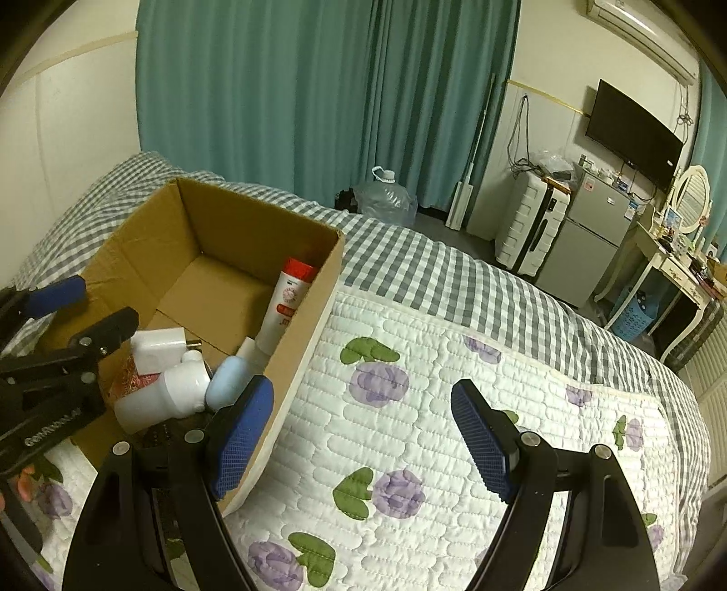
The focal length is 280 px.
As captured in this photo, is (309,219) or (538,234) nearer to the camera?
(309,219)

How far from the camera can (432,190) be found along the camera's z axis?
75.73 inches

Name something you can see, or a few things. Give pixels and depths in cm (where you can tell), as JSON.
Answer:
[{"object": "white suitcase", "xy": [527, 227], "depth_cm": 132.2}, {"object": "box", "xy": [149, 227], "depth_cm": 20.1}, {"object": "dressing table", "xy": [672, 264]}, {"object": "floral quilt", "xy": [431, 363], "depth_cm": 24.7}, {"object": "small fridge", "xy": [585, 231], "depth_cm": 115.2}, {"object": "water jug", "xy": [386, 195]}]

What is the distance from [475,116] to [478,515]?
2039mm

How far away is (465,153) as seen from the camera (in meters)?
1.649

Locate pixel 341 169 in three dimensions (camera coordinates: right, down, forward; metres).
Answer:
(-0.151, -0.937, 1.786)

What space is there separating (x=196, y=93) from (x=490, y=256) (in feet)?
6.204

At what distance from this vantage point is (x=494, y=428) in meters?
0.076

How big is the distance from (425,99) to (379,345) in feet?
6.333

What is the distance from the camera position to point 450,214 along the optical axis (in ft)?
6.297

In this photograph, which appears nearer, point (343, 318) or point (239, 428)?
point (239, 428)

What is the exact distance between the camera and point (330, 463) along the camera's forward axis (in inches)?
7.80

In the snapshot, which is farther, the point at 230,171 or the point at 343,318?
the point at 230,171

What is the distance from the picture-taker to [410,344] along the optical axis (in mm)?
256

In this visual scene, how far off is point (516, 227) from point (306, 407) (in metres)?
1.536

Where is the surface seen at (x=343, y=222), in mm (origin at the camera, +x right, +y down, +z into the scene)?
(-27, -116, 382)

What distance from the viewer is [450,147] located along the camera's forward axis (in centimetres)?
167.0

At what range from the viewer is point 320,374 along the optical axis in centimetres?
24.0
